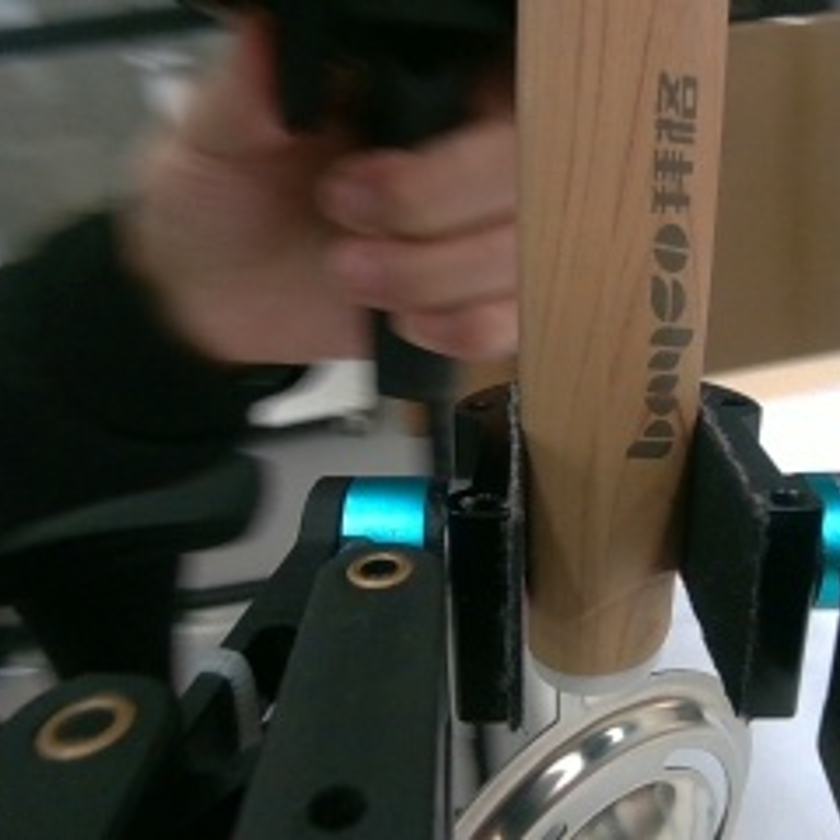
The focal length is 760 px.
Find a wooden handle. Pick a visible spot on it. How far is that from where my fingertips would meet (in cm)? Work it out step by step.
Where the fingertips would meet: at (580, 463), depth ~ 11.2 cm
Wooden handle: at (621, 61), depth ~ 8.2 cm
Ahead = object depth - fingertip depth = 8.2 - 11.2 = -3.0 cm
Right of the fingertips ~ 0.2 cm
Down from the fingertips ~ -4.5 cm
Distance = sqrt(ahead**2 + right**2 + down**2) = sqrt((-3.0)**2 + 0.2**2 + (-4.5)**2) = 5.4 cm
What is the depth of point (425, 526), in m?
0.09
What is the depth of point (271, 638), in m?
0.07
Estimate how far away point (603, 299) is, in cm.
9.1
